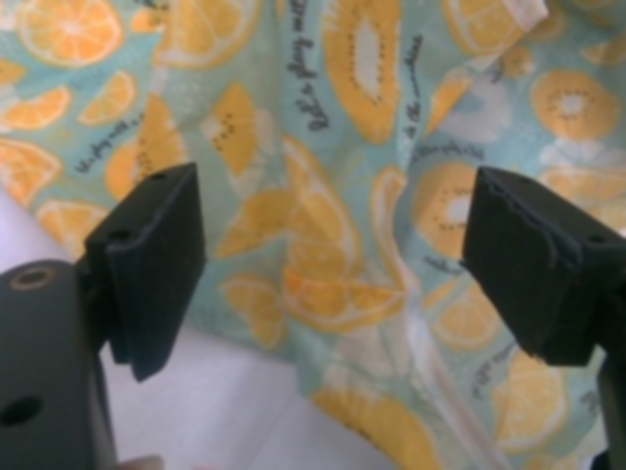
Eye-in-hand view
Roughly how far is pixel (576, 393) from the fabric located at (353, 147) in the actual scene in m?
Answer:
0.129 m.
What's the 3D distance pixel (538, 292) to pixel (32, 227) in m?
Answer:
0.192 m.
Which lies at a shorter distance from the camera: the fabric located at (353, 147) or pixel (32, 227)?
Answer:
The fabric located at (353, 147).
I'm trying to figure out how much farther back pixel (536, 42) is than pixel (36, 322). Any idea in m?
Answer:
0.152 m.
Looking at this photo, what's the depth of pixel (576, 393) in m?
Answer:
0.165 m.
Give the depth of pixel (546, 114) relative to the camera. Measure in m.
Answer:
0.216 m.
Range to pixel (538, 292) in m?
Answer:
0.081 m.
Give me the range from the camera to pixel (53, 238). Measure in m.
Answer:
0.178 m.
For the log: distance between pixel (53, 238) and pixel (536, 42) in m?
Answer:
0.249 m.
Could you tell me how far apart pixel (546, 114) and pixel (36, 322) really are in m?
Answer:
0.233 m.
